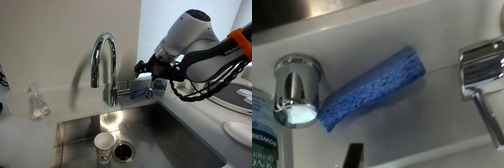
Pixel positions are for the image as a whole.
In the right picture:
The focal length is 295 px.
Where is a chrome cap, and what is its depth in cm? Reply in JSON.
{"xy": [298, 90], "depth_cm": 27.4}
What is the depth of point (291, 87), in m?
0.274
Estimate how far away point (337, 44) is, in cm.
29.2
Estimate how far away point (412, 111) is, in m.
0.331
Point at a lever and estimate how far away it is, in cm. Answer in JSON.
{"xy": [491, 120], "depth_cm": 24.4}
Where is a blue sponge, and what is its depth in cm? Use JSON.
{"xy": [373, 89], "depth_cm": 26.8}
